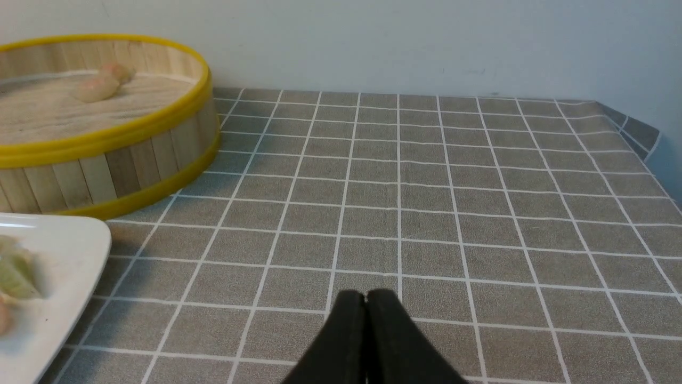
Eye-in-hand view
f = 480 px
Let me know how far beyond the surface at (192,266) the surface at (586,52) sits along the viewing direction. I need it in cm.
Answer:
approx. 20.6 cm
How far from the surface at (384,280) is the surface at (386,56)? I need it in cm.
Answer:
approx. 30.9 cm
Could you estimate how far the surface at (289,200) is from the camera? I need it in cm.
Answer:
approx. 39.4 cm
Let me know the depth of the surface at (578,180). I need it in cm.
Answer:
approx. 43.0 cm
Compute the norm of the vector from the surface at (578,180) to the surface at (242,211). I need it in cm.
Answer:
approx. 29.4 cm
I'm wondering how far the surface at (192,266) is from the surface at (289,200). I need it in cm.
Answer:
approx. 9.8 cm
